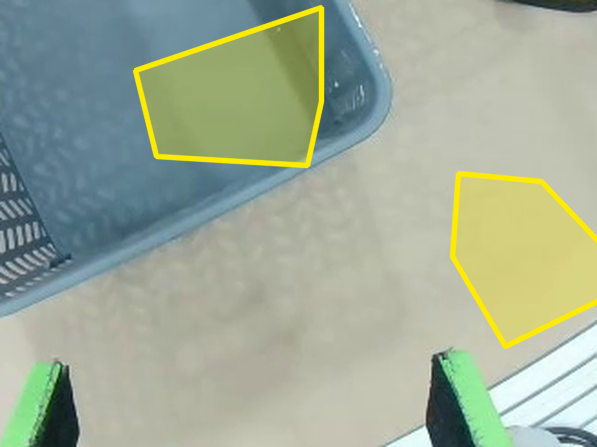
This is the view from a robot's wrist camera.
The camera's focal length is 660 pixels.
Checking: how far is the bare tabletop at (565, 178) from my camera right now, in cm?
41.1 centimetres
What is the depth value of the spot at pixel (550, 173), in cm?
41.0 centimetres
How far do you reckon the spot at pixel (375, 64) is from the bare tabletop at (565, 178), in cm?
20.2 centimetres
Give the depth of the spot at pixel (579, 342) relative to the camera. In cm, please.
56.3 centimetres
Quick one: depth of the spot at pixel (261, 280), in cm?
40.9 centimetres
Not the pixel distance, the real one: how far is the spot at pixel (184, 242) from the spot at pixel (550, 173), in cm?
24.0 centimetres
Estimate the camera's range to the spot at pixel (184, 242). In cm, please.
40.8 centimetres
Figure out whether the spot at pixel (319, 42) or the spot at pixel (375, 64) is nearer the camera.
the spot at pixel (375, 64)
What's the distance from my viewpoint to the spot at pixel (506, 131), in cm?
40.7 centimetres
